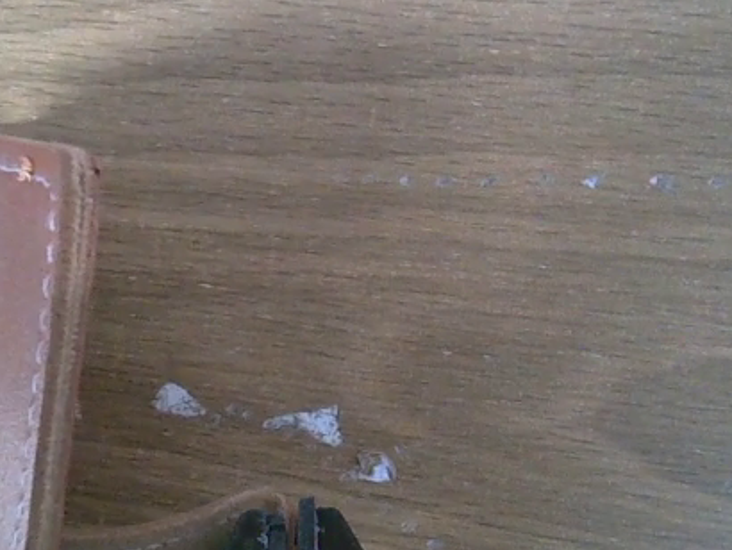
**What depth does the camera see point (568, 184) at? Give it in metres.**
0.116 metres

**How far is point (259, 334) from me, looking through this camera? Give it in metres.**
0.117 metres

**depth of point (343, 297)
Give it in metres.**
0.117 metres

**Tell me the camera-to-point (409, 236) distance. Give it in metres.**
0.117 metres

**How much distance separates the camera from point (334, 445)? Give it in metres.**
0.117 metres

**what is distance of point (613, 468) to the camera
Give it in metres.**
0.115 metres

